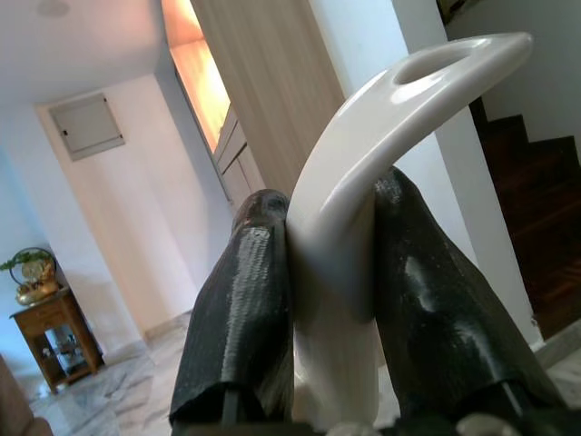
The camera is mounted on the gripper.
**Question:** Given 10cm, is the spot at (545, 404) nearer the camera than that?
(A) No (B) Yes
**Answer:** B

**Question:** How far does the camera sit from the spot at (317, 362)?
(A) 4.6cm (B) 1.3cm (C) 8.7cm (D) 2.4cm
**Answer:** C

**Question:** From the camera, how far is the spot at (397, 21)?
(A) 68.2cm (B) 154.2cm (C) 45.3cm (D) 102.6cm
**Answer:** D

